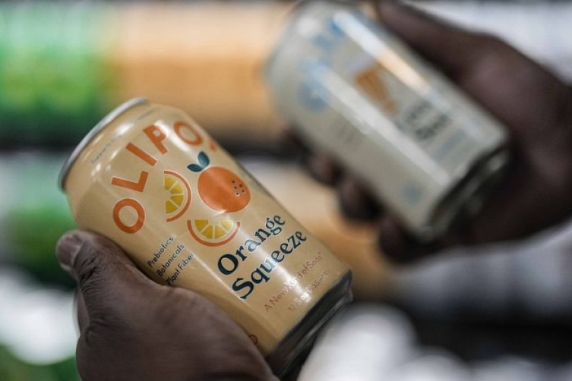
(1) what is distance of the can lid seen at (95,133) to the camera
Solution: 536mm
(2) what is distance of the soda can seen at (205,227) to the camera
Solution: 525mm
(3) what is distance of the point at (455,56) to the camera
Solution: 692mm
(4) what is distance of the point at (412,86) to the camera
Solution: 613mm
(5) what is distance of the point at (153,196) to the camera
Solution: 526mm
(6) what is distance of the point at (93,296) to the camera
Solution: 529mm
